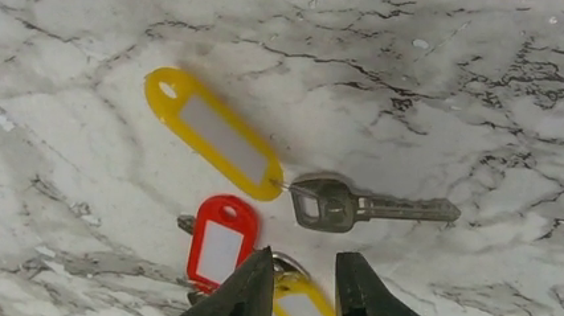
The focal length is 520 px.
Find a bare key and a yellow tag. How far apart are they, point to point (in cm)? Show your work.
Bare key: pixel (368, 202), depth ≈ 16.7 cm
Yellow tag: pixel (212, 132), depth ≈ 14.3 cm
Difference in the image plane ≈ 4.9 cm
Depth difference = 16.7 - 14.3 = 2.4 cm
Total distance = √(difference in the image plane² + depth difference²) = √(4.9² + 2.4²) = 5.5 cm
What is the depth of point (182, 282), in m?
0.21
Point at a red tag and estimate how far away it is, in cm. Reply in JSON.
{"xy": [220, 239], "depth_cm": 18.6}
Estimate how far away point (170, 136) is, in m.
0.17
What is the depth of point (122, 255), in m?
0.21
